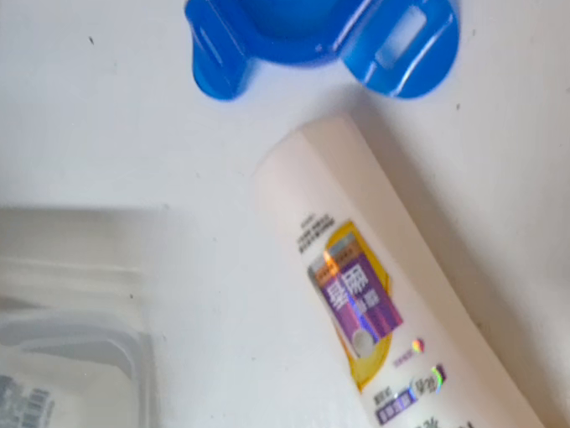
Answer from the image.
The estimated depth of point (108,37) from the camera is 245 millimetres.
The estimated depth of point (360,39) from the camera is 160 millimetres.
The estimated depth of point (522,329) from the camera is 140 millimetres.
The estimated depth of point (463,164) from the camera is 149 millimetres.
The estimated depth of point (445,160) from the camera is 153 millimetres.
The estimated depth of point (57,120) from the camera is 270 millimetres.
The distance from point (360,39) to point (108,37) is 117 millimetres.
